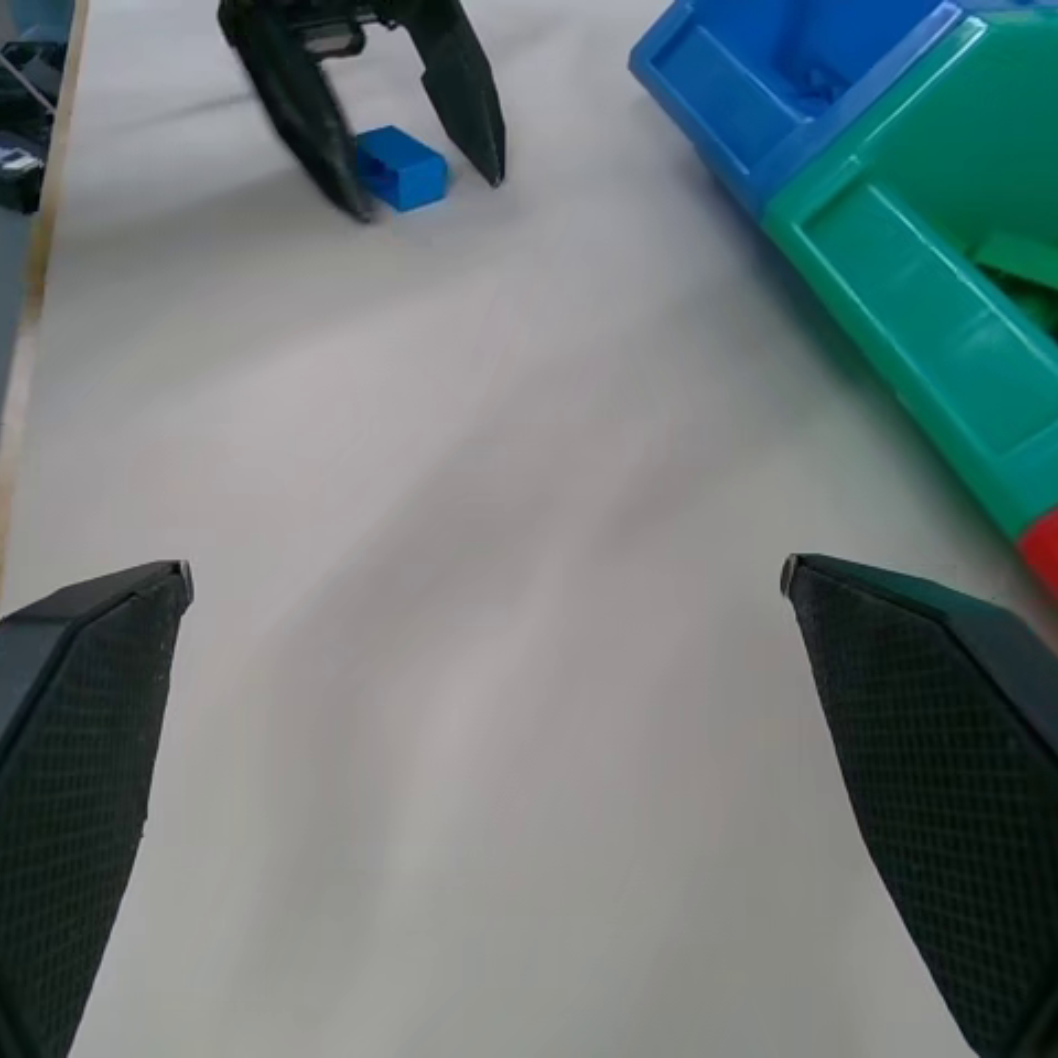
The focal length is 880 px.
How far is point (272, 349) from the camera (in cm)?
26.3
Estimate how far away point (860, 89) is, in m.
0.23
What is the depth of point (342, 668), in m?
0.18
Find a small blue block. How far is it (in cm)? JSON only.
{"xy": [402, 170], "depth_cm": 28.9}
